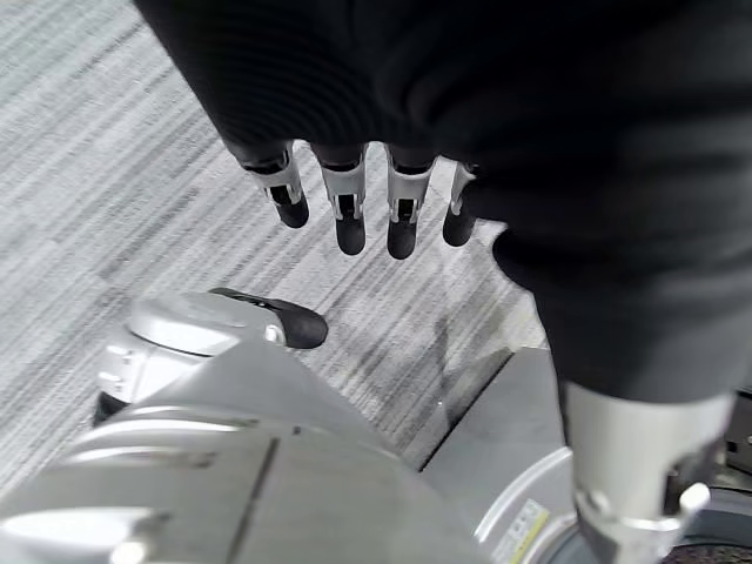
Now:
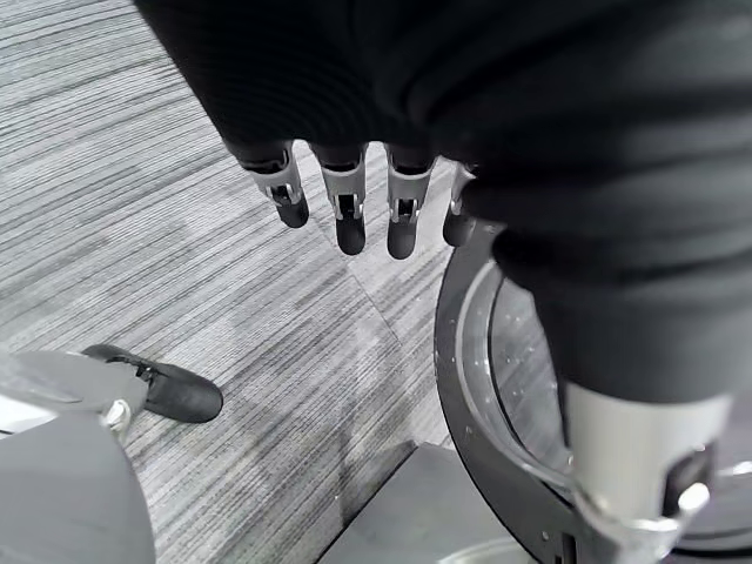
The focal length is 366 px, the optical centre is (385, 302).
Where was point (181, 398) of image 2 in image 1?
[294, 327]
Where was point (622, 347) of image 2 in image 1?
on the gripper
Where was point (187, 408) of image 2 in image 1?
[301, 335]
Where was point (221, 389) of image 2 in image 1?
[324, 317]
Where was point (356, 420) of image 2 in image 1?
[449, 333]
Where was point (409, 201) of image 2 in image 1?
on the gripper
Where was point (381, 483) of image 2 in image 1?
[481, 388]
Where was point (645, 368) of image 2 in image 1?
on the gripper
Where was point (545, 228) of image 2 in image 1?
on the gripper
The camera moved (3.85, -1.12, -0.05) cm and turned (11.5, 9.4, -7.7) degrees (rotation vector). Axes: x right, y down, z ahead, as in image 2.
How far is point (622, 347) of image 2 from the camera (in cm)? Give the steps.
In image 1: it moves with the camera, so can't triangulate
Depth by eye: about 5.8 cm
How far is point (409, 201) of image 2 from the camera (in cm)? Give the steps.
In image 1: it moves with the camera, so can't triangulate
Depth by eye: about 15.1 cm
